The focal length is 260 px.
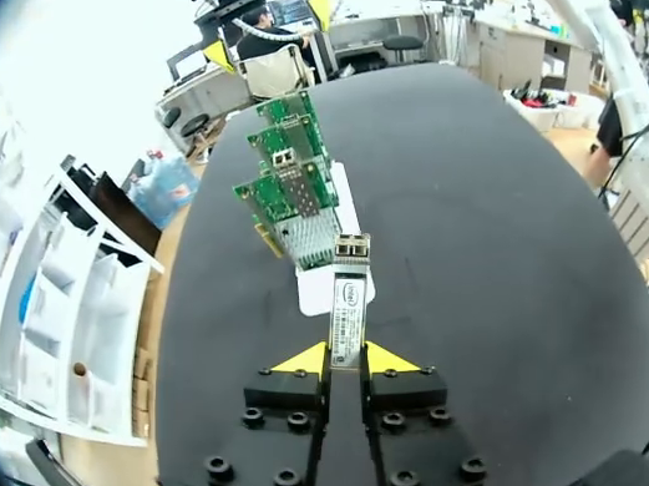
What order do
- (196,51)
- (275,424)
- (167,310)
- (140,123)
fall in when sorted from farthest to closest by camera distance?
1. (196,51)
2. (140,123)
3. (167,310)
4. (275,424)

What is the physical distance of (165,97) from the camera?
2.039 metres

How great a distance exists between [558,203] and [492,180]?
0.106 meters

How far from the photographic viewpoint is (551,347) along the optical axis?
168mm

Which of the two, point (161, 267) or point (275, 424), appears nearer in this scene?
point (275, 424)

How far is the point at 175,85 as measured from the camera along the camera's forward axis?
2.185 meters

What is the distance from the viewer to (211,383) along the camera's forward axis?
0.836 ft

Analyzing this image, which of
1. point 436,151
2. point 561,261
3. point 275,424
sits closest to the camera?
point 275,424

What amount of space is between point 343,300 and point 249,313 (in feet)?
0.746

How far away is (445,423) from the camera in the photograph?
58 mm

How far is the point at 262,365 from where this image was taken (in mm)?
253

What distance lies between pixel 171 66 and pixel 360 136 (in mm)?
3202

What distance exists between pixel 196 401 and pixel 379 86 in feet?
2.306

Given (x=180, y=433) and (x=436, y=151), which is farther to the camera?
(x=436, y=151)

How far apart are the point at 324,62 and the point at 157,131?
71.81 inches

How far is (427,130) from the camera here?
39.9cm

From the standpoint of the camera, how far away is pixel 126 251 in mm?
1316

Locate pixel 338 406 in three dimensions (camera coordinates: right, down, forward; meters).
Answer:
(0.010, 0.152, 0.210)

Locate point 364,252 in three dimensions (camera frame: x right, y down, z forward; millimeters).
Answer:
(15, 4, 100)

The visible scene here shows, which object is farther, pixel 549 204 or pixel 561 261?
pixel 549 204

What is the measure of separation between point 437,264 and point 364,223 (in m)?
0.105

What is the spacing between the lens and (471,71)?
1976mm

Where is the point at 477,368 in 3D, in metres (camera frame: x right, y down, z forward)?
(0.138, 0.115, 0.189)
